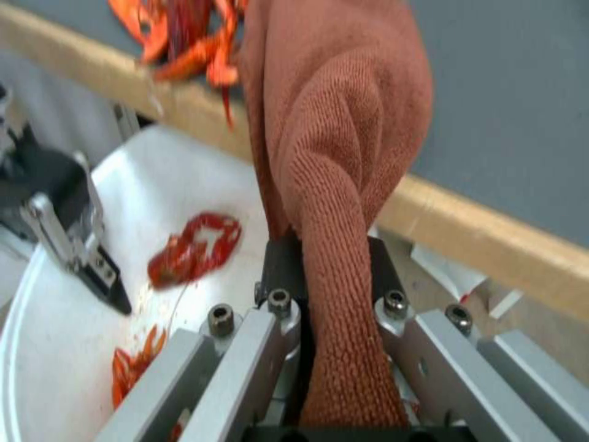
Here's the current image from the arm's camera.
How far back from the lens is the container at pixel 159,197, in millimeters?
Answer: It's 282 mm away.
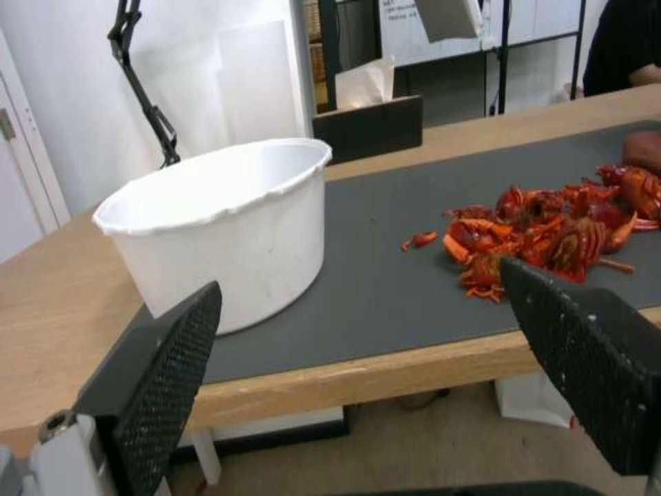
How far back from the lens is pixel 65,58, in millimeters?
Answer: It's 756 mm away.
